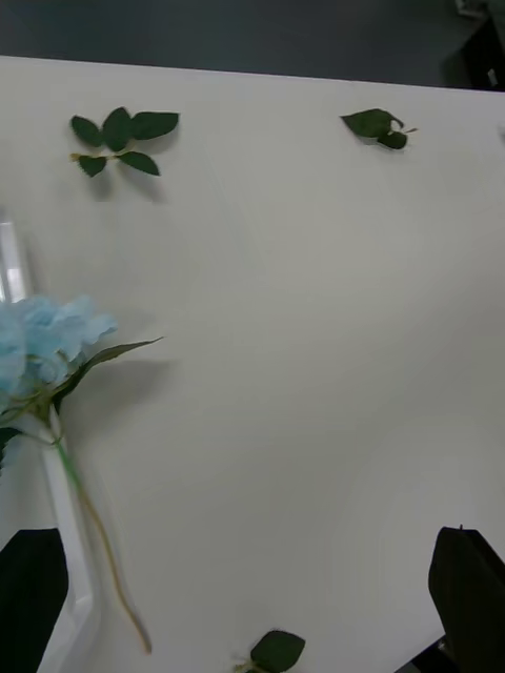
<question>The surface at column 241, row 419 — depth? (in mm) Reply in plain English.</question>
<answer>That's 429 mm.</answer>
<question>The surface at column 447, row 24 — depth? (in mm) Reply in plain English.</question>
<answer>That's 2120 mm.</answer>
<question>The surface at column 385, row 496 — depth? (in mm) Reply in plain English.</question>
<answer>That's 469 mm.</answer>
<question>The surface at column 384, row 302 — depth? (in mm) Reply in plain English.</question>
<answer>That's 540 mm.</answer>
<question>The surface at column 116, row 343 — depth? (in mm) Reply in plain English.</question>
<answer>That's 401 mm.</answer>
